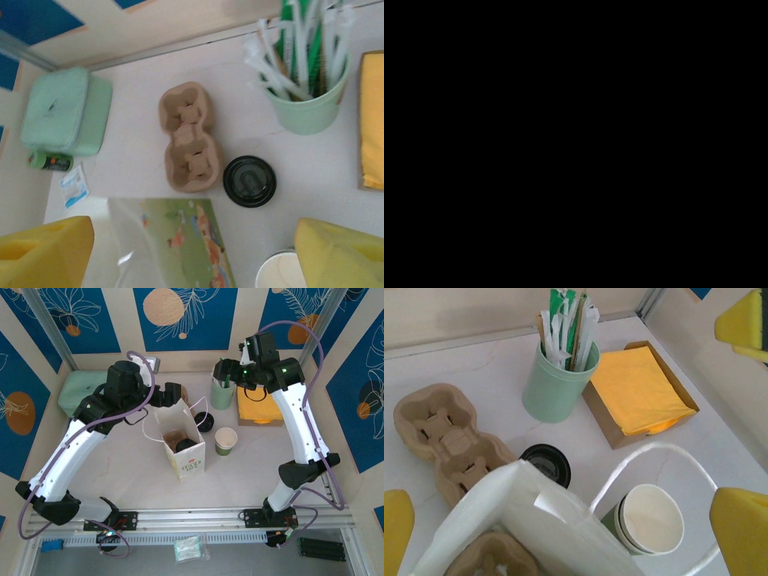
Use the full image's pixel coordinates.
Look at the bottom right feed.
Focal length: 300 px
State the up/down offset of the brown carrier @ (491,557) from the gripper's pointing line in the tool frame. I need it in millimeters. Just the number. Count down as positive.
311
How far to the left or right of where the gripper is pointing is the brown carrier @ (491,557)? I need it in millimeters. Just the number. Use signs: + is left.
93
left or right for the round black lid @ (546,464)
left
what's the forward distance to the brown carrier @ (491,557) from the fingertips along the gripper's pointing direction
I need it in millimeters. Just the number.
202
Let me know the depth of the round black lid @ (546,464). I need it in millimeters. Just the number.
497
